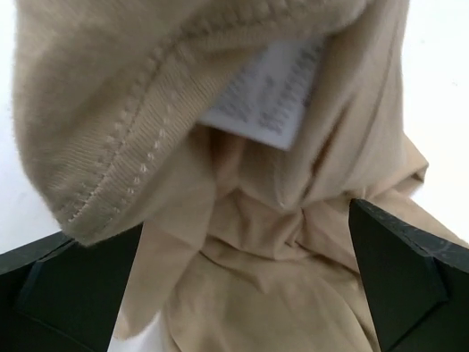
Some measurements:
How far in the gripper's pointing direction does the cloth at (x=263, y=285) lie beyond the fingertips? Use a full sentence. -> The along-axis distance from the fingertips to the cloth works out to 0.008 m.
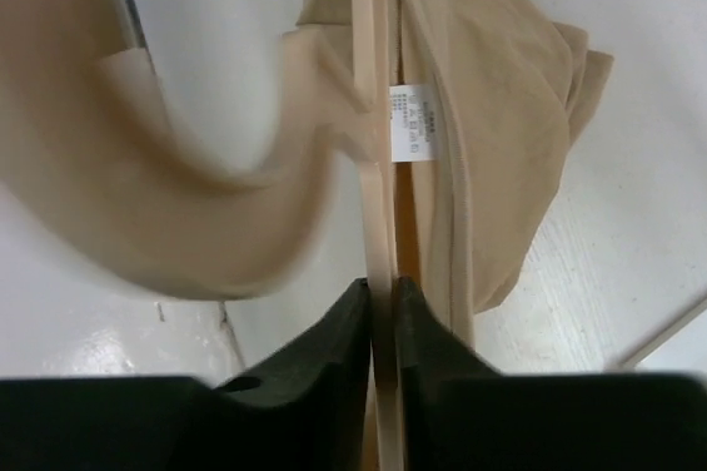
How far in the gripper's pointing direction does the white label lie beyond the fingertips? Use a full sentence. -> The along-axis distance from the fingertips to the white label works out to 0.081 m.
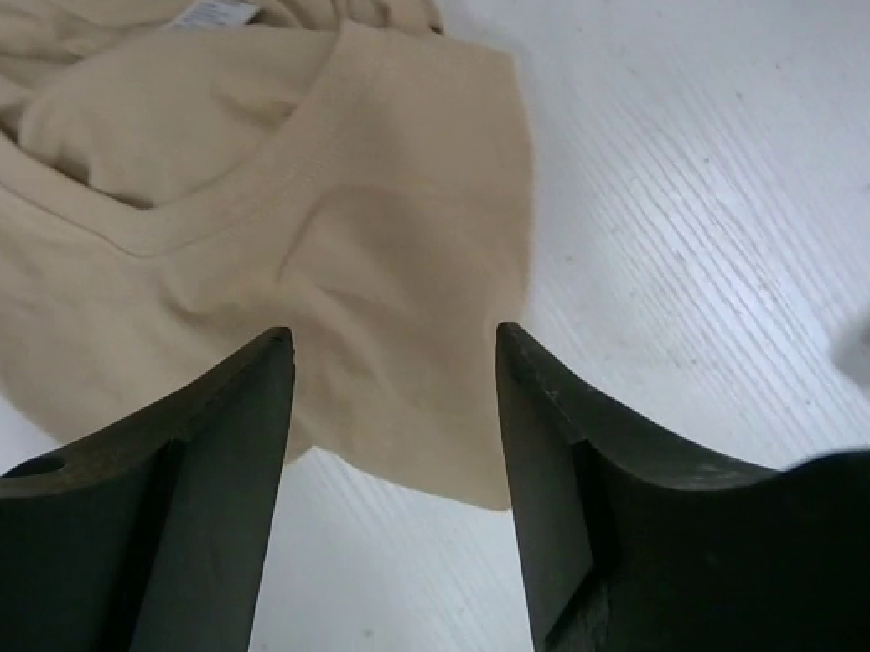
How far in the gripper's pointing direction does the small white printed label lie beyond the fingertips? Use a full sentence. -> The along-axis distance from the fingertips to the small white printed label works out to 0.153 m.
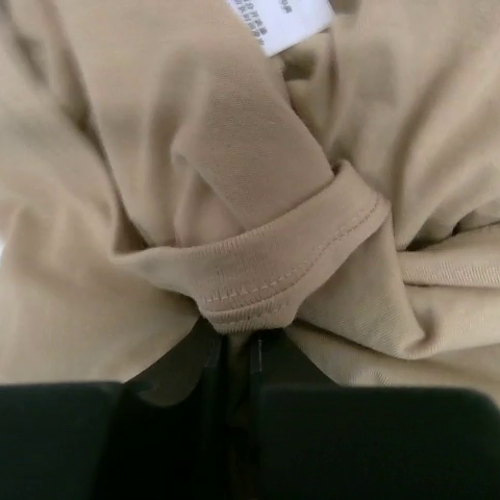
How far in the gripper's pointing direction does the small white printed label lie beyond the fingertips? Use a full sentence. -> The along-axis distance from the fingertips to the small white printed label works out to 0.065 m.
